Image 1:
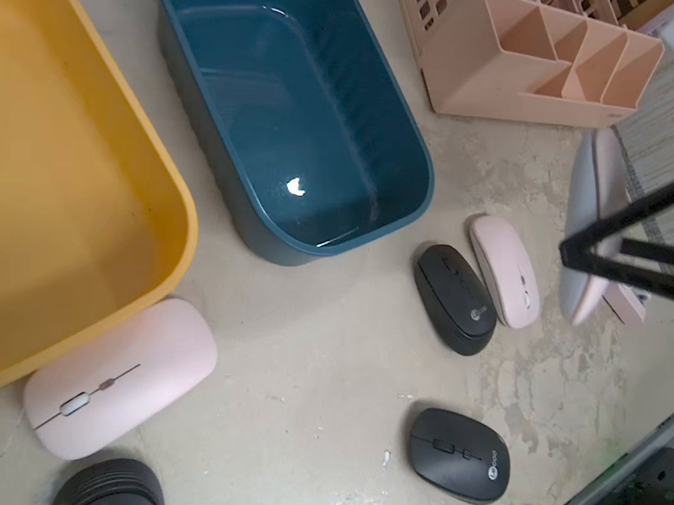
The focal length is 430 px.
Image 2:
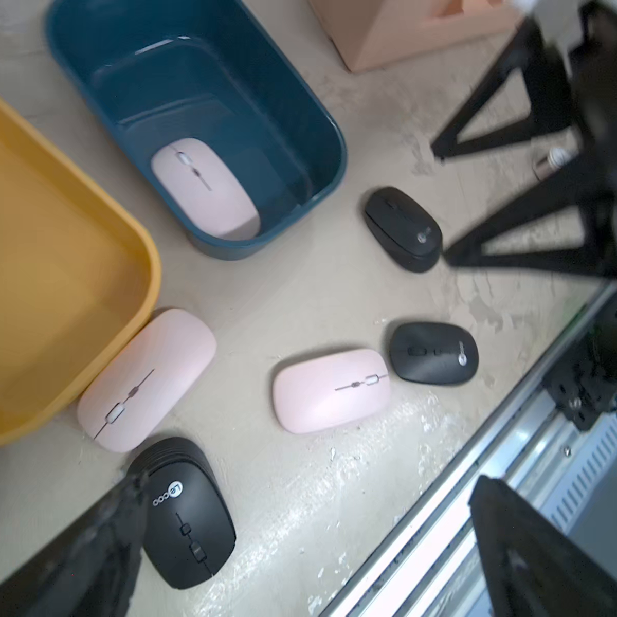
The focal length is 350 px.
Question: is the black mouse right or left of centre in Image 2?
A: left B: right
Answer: B

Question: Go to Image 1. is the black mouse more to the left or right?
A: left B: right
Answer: B

